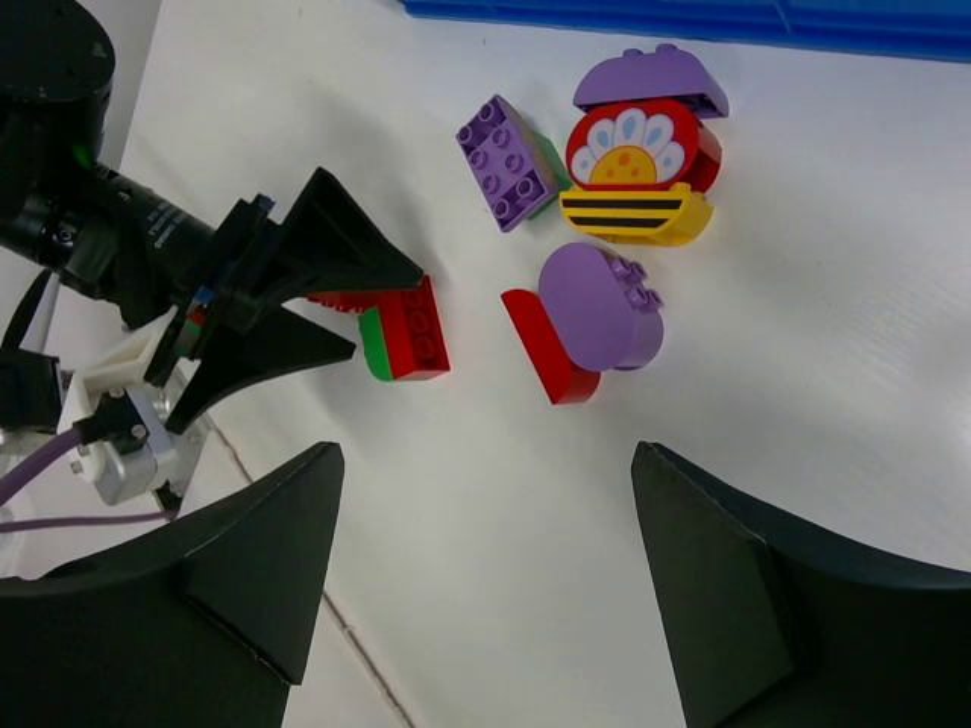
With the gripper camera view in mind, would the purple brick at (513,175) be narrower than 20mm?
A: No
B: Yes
A
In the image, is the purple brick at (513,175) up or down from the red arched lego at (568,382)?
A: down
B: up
B
